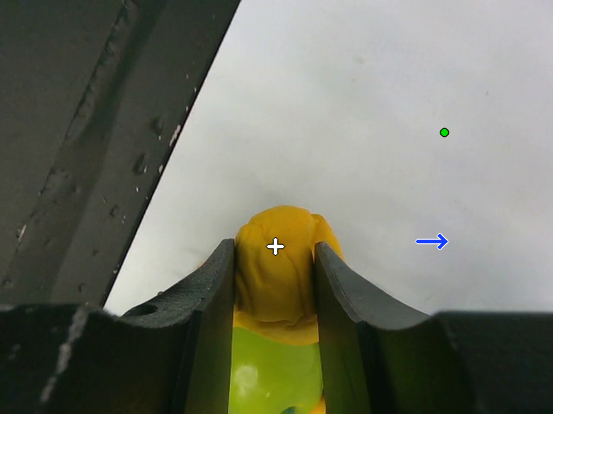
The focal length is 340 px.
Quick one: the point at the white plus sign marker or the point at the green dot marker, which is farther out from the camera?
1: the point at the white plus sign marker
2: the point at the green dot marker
2
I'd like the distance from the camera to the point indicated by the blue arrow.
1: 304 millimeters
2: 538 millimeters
1
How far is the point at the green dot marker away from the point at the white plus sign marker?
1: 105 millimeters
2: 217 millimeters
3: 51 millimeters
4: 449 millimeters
2
